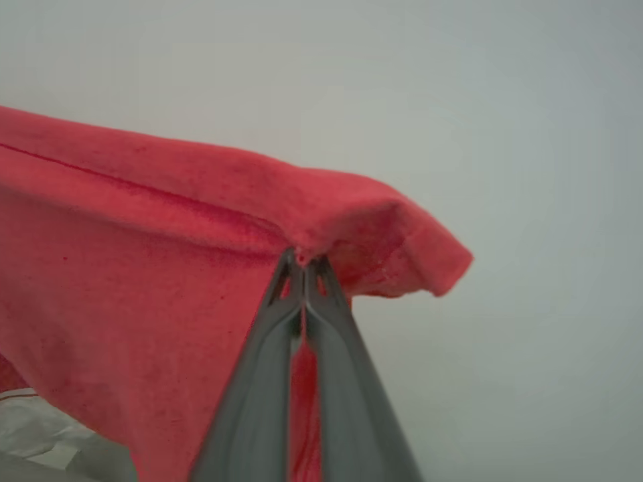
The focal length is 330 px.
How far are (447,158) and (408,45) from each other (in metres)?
0.08

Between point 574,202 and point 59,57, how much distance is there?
41.3 centimetres

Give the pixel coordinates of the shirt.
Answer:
(73, 234)

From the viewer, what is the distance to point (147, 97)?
0.800 ft

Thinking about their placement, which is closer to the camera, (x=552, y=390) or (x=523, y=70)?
(x=523, y=70)

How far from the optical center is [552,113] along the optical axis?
232 mm

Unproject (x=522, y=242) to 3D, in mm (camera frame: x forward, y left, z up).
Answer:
(270, -160, -1)

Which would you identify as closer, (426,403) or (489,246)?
(489,246)

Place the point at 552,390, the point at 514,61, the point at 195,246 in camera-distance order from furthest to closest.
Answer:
the point at 552,390
the point at 514,61
the point at 195,246

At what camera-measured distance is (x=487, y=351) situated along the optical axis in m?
0.31

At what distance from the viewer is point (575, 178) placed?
24.8cm

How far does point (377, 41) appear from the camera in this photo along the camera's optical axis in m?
0.22

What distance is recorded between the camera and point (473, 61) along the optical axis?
0.22 m

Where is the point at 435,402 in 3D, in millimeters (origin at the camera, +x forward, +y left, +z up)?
(341, -115, -164)

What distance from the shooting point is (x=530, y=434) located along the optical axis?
1.147 feet

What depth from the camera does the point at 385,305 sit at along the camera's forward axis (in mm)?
303

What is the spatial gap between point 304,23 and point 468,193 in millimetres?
171

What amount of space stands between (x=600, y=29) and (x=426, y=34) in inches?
4.33
